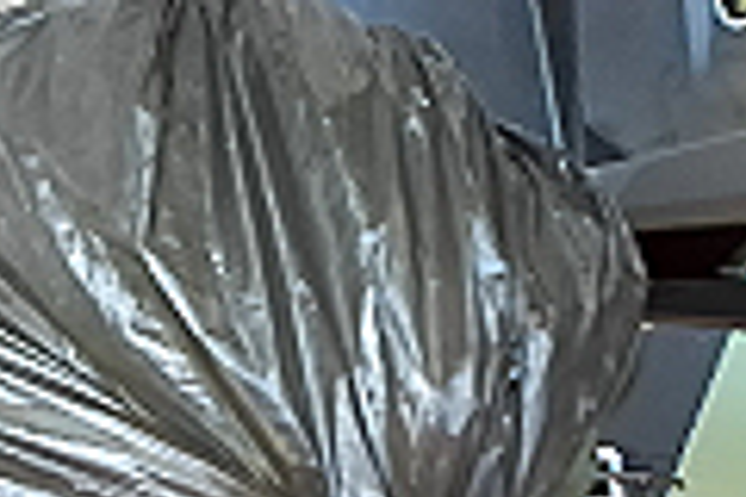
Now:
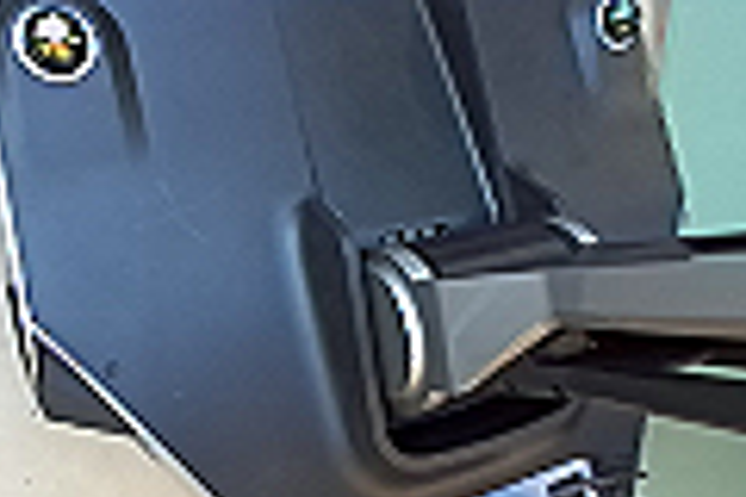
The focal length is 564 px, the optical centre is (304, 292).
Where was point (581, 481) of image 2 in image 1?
[608, 472]
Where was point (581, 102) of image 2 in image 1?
[687, 74]
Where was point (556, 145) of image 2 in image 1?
[650, 114]
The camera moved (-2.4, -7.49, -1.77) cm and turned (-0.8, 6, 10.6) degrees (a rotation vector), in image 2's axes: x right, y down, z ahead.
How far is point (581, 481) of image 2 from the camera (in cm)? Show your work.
Match in image 1: (608, 472)
Lens distortion: small
Corrected for the turn = (608, 472) rotated by (0.8, -6, -10.6) degrees = (560, 404)
Shift in y = 404 − 481 = -77 px
Pixels from centre = 404 − 292 = 112 px
Depth = (focal length × move down − pixels from centre × move ahead) / shift = (564 × (-7.49) − 112 × (-1.77)) / (-77) = (-4224.36 − (-198.24)) / (-77) = -4026.12 / (-77) = 52.3 cm
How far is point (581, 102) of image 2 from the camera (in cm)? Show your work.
Match in image 1: (687, 74)
Lens distortion: small
Corrected for the turn = (687, 74) rotated by (0.8, -6, -10.6) degrees = (565, 20)
Shift in y = 20 − 102 = -82 px
Pixels from centre = 20 − 292 = -272 px
Depth = (focal length × move down − pixels from centre × move ahead) / shift = (564 × (-7.49) − (-272) × (-1.77)) / (-82) = (-4224.36 − 481.44) / (-82) = -4705.8 / (-82) = 57.4 cm
